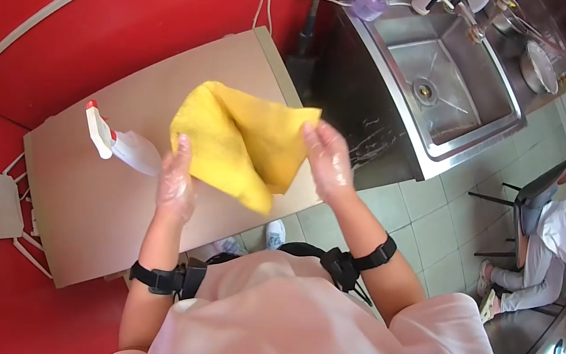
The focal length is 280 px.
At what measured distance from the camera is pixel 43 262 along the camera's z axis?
53.8 centimetres

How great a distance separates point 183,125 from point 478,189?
5.990 ft

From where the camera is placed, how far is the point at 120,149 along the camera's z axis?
0.409 metres

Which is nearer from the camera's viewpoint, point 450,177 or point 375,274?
point 375,274

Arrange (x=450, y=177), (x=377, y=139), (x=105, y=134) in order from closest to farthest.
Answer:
(x=105, y=134) → (x=377, y=139) → (x=450, y=177)

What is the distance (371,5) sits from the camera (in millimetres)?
624

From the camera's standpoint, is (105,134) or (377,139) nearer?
(105,134)

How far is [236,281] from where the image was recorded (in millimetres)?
433

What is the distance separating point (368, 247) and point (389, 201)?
44.96 inches

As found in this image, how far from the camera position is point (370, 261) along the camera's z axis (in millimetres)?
359

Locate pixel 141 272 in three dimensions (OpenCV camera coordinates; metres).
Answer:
(-0.186, 0.128, 0.318)

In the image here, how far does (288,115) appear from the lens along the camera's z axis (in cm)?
35.7

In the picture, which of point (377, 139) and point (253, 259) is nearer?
point (253, 259)

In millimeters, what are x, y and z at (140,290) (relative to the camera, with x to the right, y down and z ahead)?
(-185, 152, 310)

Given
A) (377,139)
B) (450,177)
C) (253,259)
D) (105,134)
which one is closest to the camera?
(105,134)

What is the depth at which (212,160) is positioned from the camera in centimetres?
37.8

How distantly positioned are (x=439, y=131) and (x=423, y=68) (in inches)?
9.85

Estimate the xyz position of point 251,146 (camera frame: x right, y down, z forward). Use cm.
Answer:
(-5.0, -5.0, 44.6)

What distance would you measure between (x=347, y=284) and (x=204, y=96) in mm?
338

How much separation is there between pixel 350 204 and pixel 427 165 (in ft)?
1.362

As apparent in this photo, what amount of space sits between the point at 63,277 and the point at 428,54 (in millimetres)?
1423

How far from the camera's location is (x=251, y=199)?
0.412 meters

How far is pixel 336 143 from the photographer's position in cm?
36.0
